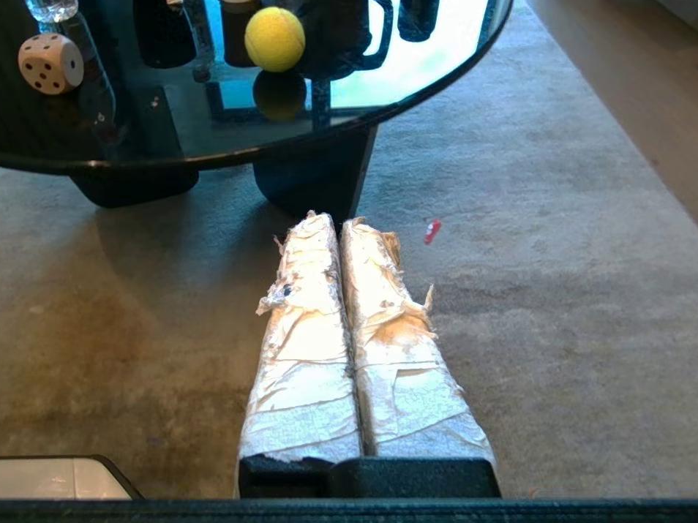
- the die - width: 6.9 centimeters
